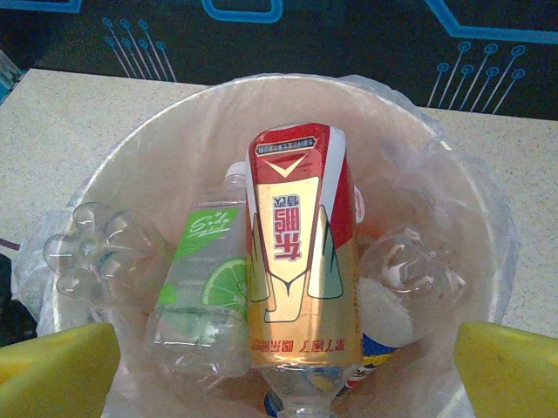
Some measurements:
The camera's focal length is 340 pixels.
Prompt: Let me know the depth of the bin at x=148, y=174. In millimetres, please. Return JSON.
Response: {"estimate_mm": 271}

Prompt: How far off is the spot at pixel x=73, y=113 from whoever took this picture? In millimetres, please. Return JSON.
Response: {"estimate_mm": 693}

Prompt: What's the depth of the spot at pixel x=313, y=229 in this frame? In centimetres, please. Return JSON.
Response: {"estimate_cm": 18.1}

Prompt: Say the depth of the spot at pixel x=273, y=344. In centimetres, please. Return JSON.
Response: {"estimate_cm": 16.5}

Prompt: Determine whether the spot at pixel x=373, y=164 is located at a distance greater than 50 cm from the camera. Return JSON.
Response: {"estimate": false}

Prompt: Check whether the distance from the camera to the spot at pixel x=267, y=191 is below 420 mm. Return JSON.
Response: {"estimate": true}

